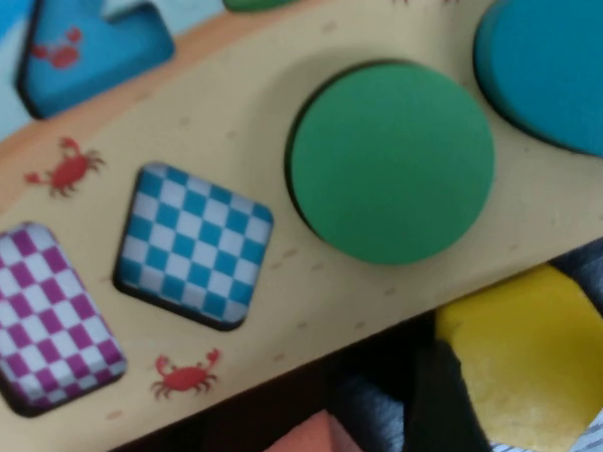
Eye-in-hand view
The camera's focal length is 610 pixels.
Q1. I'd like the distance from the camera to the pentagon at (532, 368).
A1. 0.110 m

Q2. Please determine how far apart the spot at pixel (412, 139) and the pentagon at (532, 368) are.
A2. 0.047 m

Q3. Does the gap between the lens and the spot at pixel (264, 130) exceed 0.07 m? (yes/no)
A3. yes

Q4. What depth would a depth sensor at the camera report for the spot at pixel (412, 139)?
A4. 0.101 m

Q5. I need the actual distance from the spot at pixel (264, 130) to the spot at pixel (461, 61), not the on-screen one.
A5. 0.036 m

